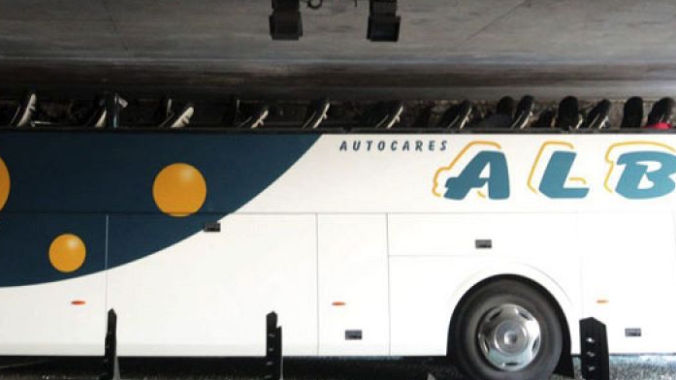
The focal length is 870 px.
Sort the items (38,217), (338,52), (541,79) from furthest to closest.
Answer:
1. (541,79)
2. (338,52)
3. (38,217)

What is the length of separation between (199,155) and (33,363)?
3.45 metres

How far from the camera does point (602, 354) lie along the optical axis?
22.0ft

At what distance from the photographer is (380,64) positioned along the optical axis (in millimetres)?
10897

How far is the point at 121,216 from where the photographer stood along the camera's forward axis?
28.5 feet

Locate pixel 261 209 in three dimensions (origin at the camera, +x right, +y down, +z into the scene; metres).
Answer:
(-0.78, 0.19, 8.77)

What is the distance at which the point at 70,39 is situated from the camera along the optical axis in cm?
911

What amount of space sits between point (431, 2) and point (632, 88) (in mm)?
6503

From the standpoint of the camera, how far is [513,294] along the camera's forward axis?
358 inches

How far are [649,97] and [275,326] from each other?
999 centimetres

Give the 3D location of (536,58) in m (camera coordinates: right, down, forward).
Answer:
(2.39, -1.61, 10.70)

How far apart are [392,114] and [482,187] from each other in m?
1.19

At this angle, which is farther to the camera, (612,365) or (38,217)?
(612,365)

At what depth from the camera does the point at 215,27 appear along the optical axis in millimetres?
8741

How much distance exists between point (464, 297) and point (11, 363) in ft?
16.8

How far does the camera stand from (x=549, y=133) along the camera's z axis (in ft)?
29.6

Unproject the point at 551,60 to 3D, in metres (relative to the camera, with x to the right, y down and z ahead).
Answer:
(2.61, -1.61, 10.87)

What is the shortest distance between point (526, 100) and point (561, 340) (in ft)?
8.07

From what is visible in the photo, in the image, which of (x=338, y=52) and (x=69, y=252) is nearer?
(x=69, y=252)

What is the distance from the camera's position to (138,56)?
10.1m

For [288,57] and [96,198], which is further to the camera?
[288,57]

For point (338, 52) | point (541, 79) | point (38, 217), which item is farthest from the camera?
point (541, 79)

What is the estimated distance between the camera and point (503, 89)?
1315cm
